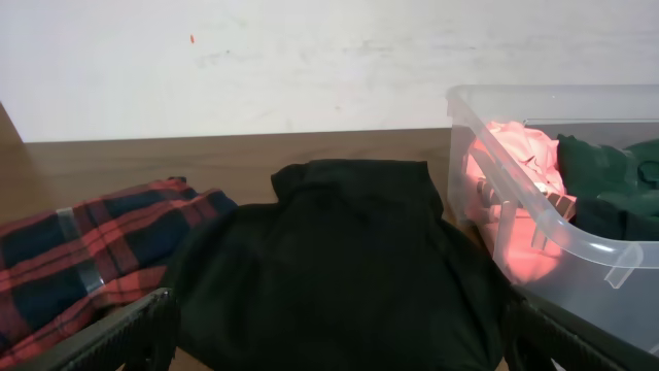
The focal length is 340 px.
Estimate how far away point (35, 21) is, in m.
0.50
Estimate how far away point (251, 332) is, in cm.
22.8
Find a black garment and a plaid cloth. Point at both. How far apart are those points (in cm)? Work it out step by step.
Black garment: at (335, 282), depth ≈ 26.7 cm
Plaid cloth: at (85, 253), depth ≈ 27.5 cm
Difference in the image plane ≈ 20.8 cm
Depth difference = 27.5 - 26.7 = 0.8 cm
Total distance = sqrt(difference in the image plane^2 + depth difference^2) = sqrt(20.8^2 + 0.8^2) = 20.8 cm
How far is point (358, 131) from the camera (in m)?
0.61
